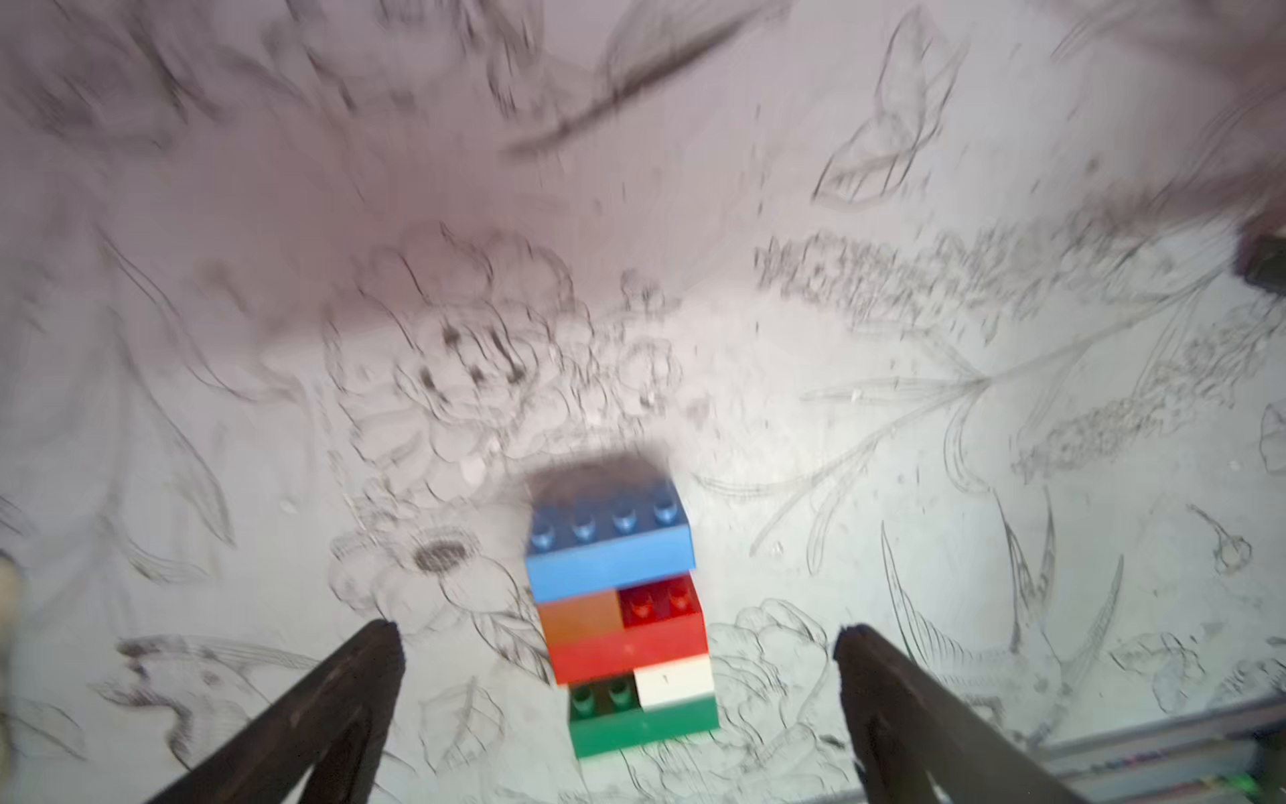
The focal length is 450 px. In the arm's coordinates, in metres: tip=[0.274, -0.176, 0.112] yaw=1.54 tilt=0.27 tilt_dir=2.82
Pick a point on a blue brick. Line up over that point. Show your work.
Blue brick: at (613, 543)
Where the gripper would land: (604, 465)
Gap right in the picture ≈ 0.003 m
Gap up in the picture ≈ -0.017 m
Picture right, in the arm's axes = (cos(yaw), sin(yaw)) = (cos(1.54), sin(1.54)) = (0.031, 1.000)
Picture up, in the arm's axes = (-sin(yaw), cos(yaw)) = (-1.000, 0.031)
Move = gap right · picture right + gap up · picture up = 0.003 · (0.031, 1.000) + (-0.017) · (-1.000, 0.031) = (0.017, 0.002) m
New position = tip + move = (0.274, -0.176) + (0.017, 0.002) = (0.291, -0.174) m
Distance to move = √(0.017² + 0.002²) = 0.017 m
Lined up before moving (within 0.02 m)? 0.017 < 0.02, so yes
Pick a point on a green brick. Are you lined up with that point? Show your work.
Green brick: at (609, 724)
Where the gripper would land: (604, 465)
Gap right in the picture ≈ 0.000 m
Gap up in the picture ≈ -0.098 m
Picture right, in the arm's axes = (cos(yaw), sin(yaw)) = (cos(1.54), sin(1.54)) = (0.031, 1.000)
Picture up, in the arm's axes = (-sin(yaw), cos(yaw)) = (-1.000, 0.031)
Move = gap right · picture right + gap up · picture up = 0.000 · (0.031, 1.000) + (-0.098) · (-1.000, 0.031) = (0.098, -0.003) m
New position = tip + move = (0.274, -0.176) + (0.098, -0.003) = (0.372, -0.179) m
Distance to move = √(0.098² + (-0.003)²) = 0.098 m
Lined up (within 0.02 m)? 0.098 ≥ 0.02, so no
